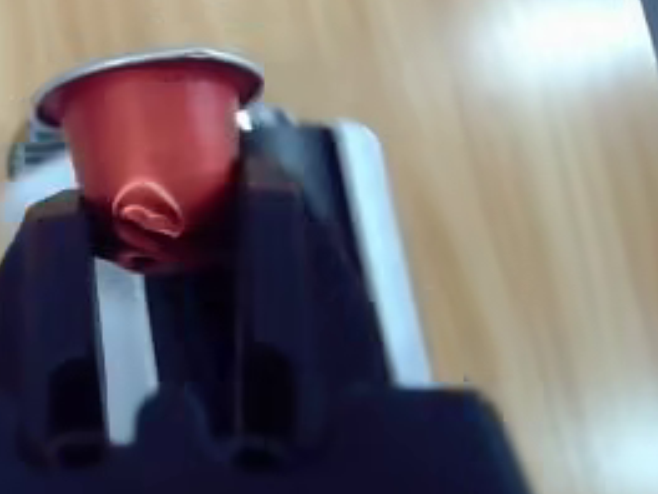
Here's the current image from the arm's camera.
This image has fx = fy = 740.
depth from camera for the spot at pixel [414, 158]
Answer in meters.
Answer:
0.43 m
Any idea how far the spot at pixel [609, 33] is from the spot at pixel [474, 168] in meters?
Answer:
0.13 m
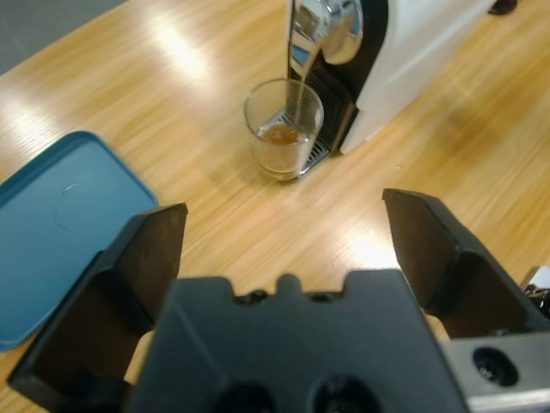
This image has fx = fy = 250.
depth from camera for the little coffee near [280, 133]
Answer in meters.
Answer:
0.30 m
Any idea how far the spot at pixel [53, 364] is from the little coffee near [280, 133] in meters?
Answer:
0.28 m
